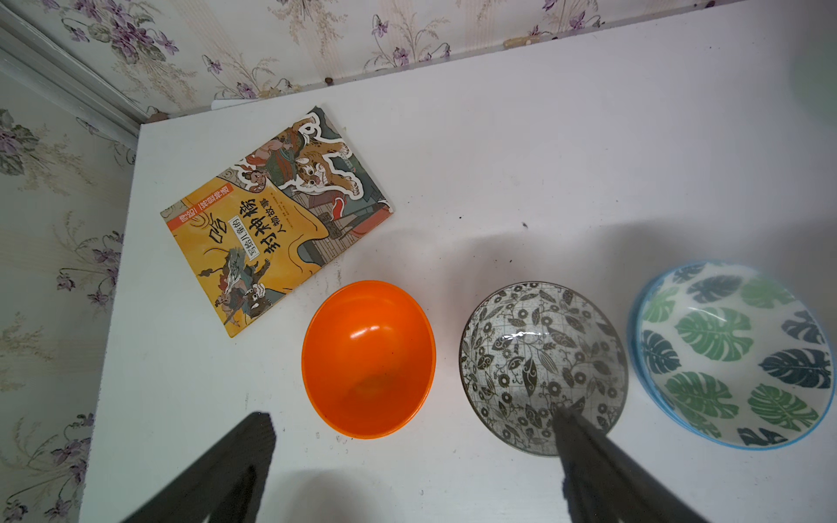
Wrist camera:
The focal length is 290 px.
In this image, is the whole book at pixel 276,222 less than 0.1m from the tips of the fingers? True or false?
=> False.
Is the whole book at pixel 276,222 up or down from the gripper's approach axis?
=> Down.
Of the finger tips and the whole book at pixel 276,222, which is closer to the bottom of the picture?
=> The finger tips.
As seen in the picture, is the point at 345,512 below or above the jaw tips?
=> Below.
